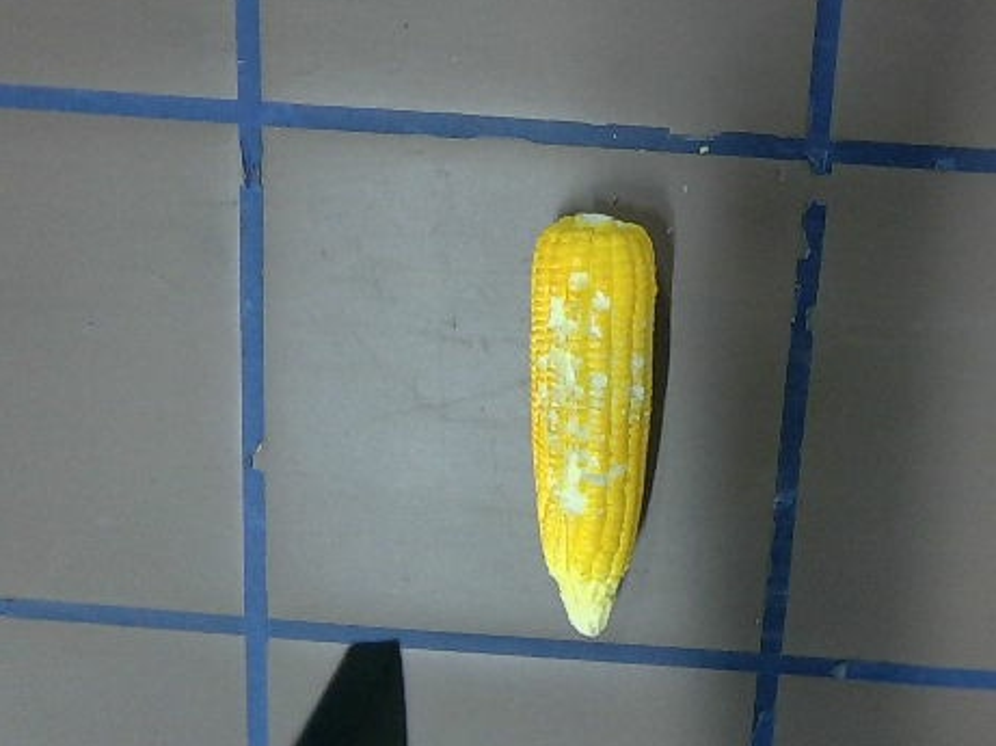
Distance and direction, both horizontal and vertical, from the gripper's aim to the corn at <597, 264> in centimeters? No need to be exact. Format: JSON Positive means right and down.
=> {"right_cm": -3, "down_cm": -4}
The corn at <597, 264> is how far from the camera in centimeters? No need to be exact. Format: JSON
=> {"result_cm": 43}
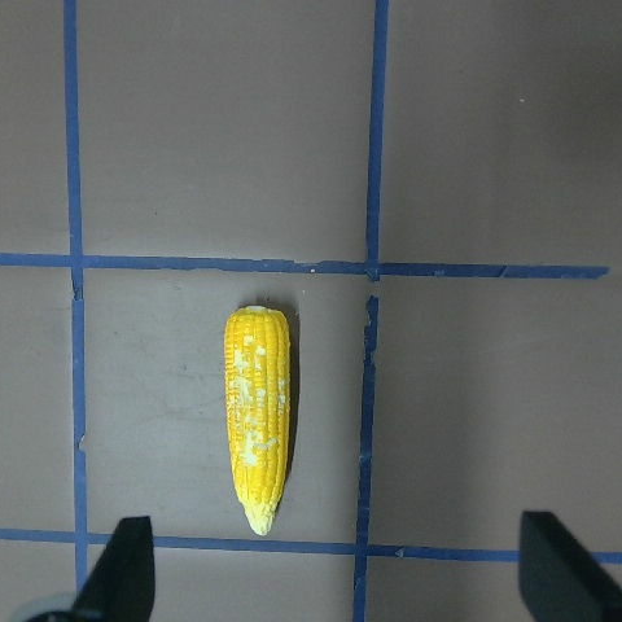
The corn at <257, 337> is how far from the camera in centimeters? No need to be exact. Format: JSON
=> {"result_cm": 50}
